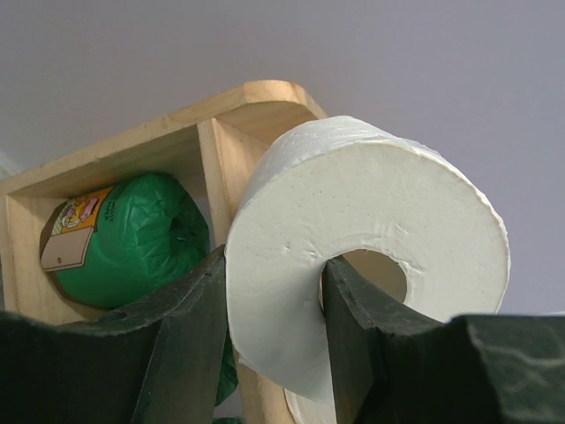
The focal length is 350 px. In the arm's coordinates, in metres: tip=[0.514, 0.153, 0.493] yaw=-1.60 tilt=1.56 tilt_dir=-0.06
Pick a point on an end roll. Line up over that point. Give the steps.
End roll: at (371, 221)
Spot straight below the gripper: (276, 253)
Offset right in the image ≈ -0.010 m, after correcting for the viewing angle (in raw pixels, the point is right of the landing spot)
Offset up in the image ≈ -0.002 m
Image right, in the arm's axes = (cos(yaw), sin(yaw)) = (cos(-1.60), sin(-1.60)) = (-0.029, -1.000)
Image up, in the arm's axes = (-sin(yaw), cos(yaw)) = (1.000, -0.029)
Move = offset right · image right + offset up · image up = -0.010 · (-0.029, -1.000) + (-0.002) · (1.000, -0.029) = (-0.002, 0.010) m
Target = tip + move = (0.514, 0.153) + (-0.002, 0.010) = (0.512, 0.163) m
Length of the move = √((-0.002)² + 0.010²) = 0.010 m
Already lined up (within 0.02 m)? 0.010 < 0.02, so yes
